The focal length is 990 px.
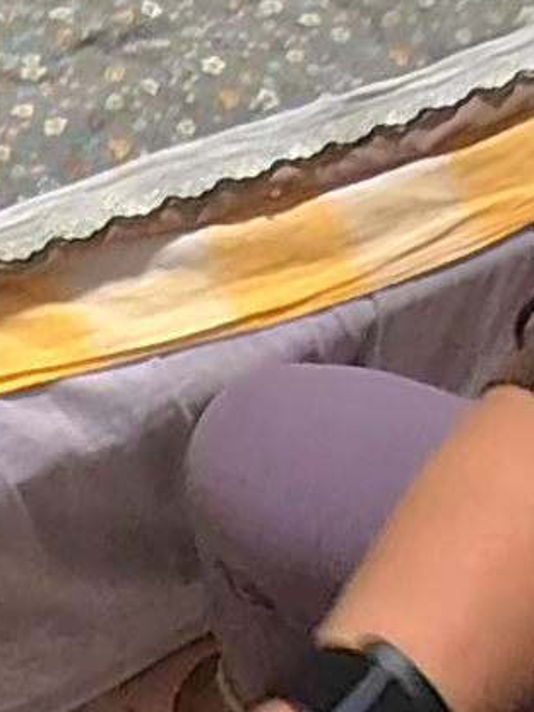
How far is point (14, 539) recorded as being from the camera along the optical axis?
545 mm

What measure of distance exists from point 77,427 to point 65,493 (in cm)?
4.4

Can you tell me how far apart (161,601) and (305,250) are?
0.31 meters

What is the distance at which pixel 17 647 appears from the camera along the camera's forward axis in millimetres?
658

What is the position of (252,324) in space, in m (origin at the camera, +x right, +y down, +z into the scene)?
(-0.008, -0.018, 0.543)

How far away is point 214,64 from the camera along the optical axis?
53.2 cm

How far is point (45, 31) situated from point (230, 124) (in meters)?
0.12

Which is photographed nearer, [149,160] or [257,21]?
[149,160]

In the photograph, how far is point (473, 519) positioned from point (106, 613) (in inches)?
17.18

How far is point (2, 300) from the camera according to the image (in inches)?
19.15

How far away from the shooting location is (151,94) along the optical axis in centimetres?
52.0

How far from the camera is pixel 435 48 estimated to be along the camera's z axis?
565 millimetres

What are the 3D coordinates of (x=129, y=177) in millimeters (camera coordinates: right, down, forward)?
(-71, -92, 499)

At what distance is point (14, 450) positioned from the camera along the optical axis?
497 mm

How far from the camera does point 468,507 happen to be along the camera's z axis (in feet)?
1.04

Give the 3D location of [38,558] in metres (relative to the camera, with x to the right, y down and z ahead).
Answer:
(-0.131, 0.115, 0.577)

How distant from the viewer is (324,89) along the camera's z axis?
0.54 m

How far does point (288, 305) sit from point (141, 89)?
0.14 meters

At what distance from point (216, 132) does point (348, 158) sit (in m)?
0.08
